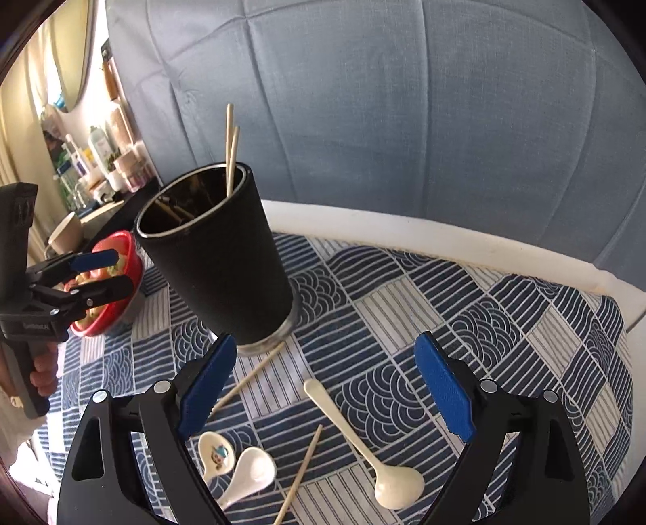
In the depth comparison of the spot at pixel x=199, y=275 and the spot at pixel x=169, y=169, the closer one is the spot at pixel x=199, y=275.
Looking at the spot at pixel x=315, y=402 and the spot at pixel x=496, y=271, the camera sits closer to the spot at pixel x=315, y=402.
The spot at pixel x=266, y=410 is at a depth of twenty centimetres.
